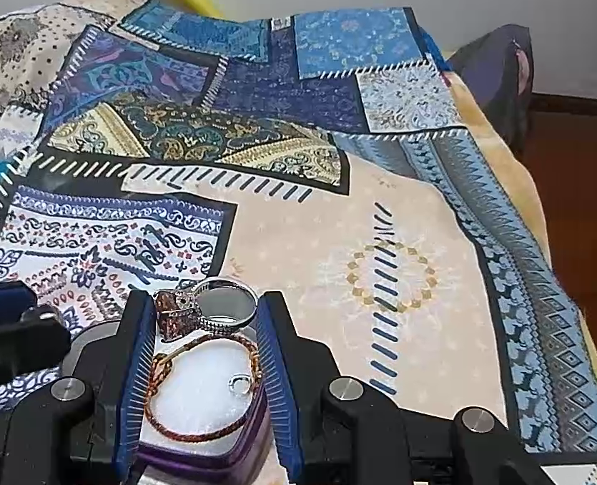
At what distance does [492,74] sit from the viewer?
118.9 centimetres

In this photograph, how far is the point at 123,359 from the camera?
86 mm

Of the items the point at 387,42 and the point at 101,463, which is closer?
the point at 101,463

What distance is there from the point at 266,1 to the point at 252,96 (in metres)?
0.873

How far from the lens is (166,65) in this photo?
590 millimetres

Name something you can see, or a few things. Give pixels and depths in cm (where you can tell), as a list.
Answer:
- patterned bedspread (392,224): 29.3 cm
- brown stone (213,305): 21.6 cm
- red-and-gold bracelet (205,393)

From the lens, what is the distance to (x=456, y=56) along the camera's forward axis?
131.4 centimetres

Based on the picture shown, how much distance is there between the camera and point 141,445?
0.492 ft

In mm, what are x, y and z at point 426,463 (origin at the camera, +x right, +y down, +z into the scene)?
(25, 41, 72)

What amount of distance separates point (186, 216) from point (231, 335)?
10.5 centimetres

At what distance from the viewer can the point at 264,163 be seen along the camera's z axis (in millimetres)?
315

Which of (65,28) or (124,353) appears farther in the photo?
(65,28)

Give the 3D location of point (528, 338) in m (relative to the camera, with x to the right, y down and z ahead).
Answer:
(0.133, 0.056, 0.224)

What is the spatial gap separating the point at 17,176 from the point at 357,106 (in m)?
0.420

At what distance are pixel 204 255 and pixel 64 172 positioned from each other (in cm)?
13.5

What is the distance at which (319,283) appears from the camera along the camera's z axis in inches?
10.01

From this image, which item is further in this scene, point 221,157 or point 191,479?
point 221,157

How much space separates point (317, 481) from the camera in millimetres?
73
